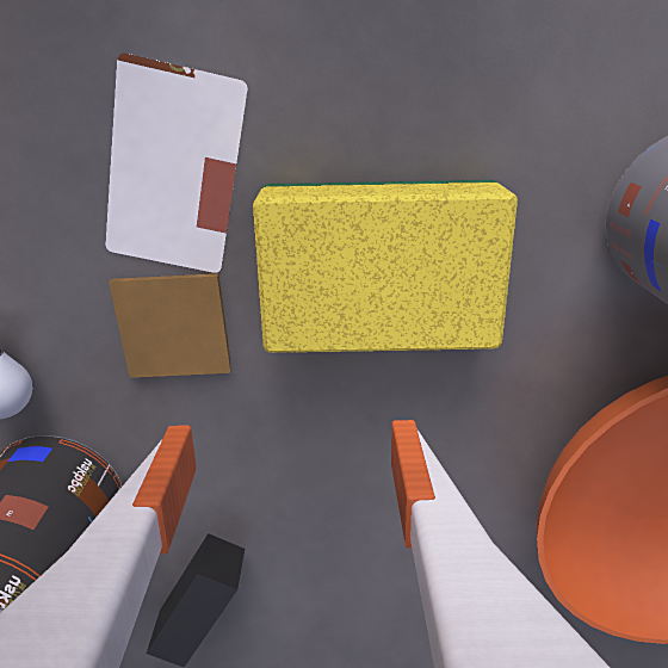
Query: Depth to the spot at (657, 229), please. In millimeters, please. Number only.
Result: 226
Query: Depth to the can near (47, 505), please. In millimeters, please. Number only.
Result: 275
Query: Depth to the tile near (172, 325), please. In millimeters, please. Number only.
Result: 290
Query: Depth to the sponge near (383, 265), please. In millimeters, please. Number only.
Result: 247
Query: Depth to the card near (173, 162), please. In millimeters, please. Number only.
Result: 261
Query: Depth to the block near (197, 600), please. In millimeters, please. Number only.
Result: 329
